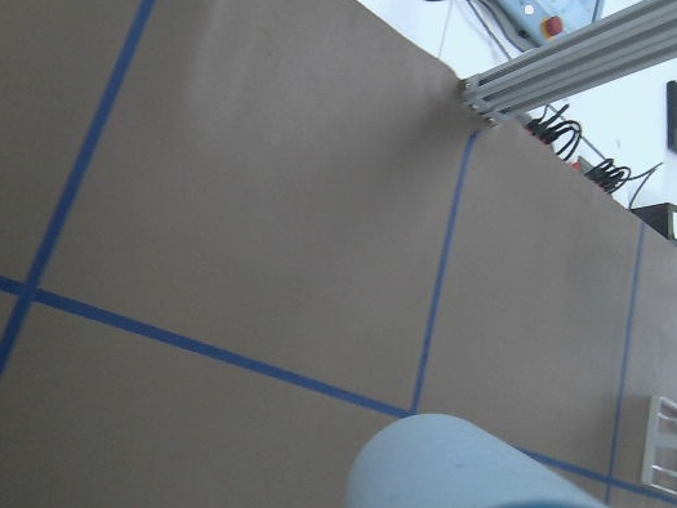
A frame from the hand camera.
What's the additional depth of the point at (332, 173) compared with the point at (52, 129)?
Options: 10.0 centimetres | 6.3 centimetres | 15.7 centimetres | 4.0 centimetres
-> 15.7 centimetres
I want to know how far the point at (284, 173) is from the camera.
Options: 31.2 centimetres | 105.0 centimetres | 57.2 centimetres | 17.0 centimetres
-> 57.2 centimetres
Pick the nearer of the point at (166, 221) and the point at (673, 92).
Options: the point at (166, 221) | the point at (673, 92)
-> the point at (166, 221)
